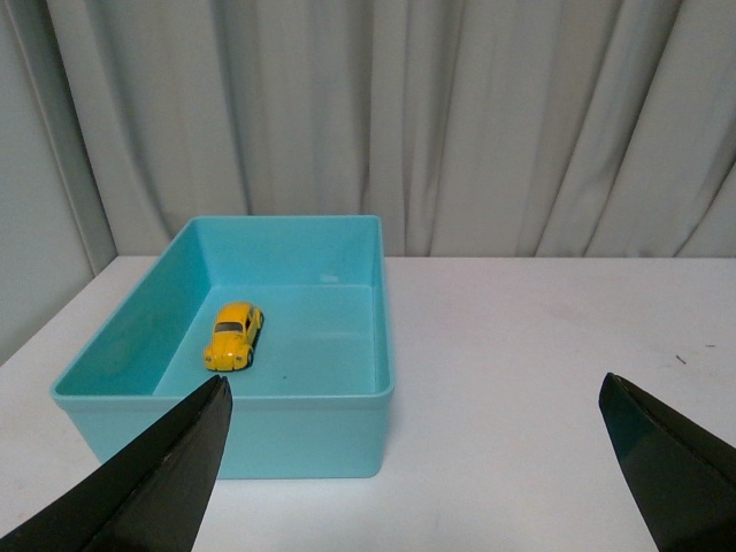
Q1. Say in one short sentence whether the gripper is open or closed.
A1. The gripper is open.

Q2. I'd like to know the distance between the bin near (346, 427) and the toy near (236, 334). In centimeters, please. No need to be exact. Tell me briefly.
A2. roughly 19 cm

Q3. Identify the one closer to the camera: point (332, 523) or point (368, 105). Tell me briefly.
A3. Point (332, 523) is closest.

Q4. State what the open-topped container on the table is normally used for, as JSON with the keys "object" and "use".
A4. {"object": "open-topped container", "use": "holding or storing things"}

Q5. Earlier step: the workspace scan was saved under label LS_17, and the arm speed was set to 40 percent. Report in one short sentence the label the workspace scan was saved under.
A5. The workspace scan was saved under label LS_17.

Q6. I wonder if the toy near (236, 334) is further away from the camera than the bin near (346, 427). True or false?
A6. true

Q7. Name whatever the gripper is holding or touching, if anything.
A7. Nothing

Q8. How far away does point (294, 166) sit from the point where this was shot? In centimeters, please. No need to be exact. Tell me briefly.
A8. Looks like 60 cm.

